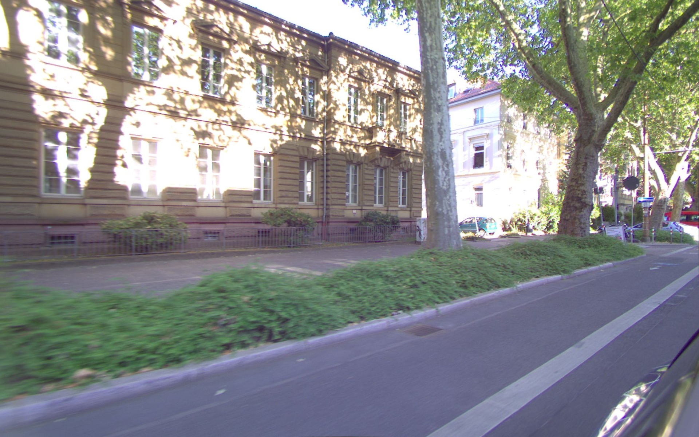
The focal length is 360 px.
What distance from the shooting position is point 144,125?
13595 mm

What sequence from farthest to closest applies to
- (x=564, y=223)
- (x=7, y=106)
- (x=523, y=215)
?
(x=523, y=215), (x=564, y=223), (x=7, y=106)

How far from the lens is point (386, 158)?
21.5 metres

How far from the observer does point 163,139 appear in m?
14.2

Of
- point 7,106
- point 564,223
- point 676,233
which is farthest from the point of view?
point 676,233

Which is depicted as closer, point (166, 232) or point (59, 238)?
point (166, 232)

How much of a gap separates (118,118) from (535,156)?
36.7 m

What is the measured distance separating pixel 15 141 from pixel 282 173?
31.3 feet

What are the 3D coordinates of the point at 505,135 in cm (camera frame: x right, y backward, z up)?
(1443, -3256, 686)

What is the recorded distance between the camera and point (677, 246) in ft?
63.7

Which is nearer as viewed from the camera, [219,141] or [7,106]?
[7,106]

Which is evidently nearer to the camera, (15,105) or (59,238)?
(15,105)

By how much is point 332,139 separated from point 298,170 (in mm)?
3681

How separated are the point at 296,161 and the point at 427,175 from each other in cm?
1384

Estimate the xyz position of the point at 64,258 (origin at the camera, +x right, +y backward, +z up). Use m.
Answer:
(-8.44, -10.89, -1.27)

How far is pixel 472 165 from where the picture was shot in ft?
114

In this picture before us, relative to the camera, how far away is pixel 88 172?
1257cm

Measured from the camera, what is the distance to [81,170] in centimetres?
1267

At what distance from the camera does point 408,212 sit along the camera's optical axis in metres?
23.1

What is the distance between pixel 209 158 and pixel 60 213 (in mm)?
5570

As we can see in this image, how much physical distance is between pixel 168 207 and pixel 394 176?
41.9 feet

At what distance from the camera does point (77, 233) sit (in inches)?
490

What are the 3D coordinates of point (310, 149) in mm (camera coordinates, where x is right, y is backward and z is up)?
(-1741, -18502, 3187)
